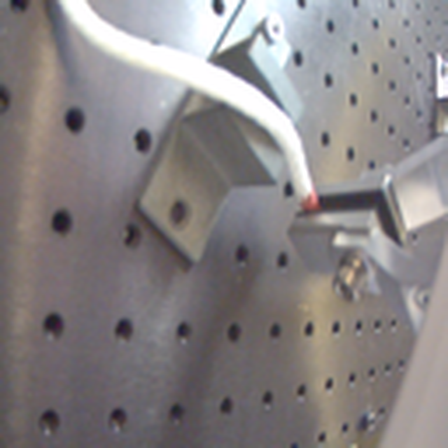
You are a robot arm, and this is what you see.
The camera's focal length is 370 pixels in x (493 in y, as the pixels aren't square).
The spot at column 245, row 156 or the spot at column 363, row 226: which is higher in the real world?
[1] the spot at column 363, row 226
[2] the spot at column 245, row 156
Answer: 1
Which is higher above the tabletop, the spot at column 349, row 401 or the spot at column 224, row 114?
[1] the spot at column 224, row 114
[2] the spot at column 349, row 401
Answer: 1
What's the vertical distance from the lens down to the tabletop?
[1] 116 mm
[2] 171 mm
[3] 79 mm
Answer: 1
